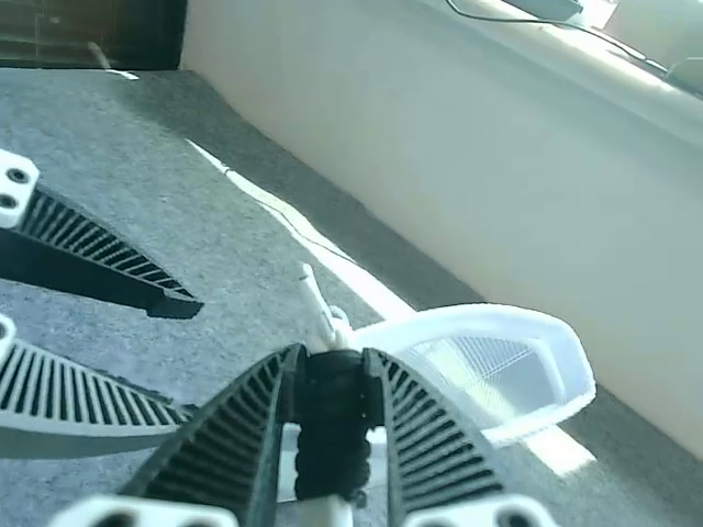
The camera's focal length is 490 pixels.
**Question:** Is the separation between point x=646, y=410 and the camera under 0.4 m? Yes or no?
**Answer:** No

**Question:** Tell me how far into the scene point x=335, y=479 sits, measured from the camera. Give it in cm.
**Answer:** 11.7 cm

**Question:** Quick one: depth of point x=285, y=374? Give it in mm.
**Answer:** 116 mm

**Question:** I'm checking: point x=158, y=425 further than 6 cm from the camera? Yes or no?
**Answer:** Yes

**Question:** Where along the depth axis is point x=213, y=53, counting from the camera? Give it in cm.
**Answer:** 69.8 cm

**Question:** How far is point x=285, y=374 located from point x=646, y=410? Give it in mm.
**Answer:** 489 mm

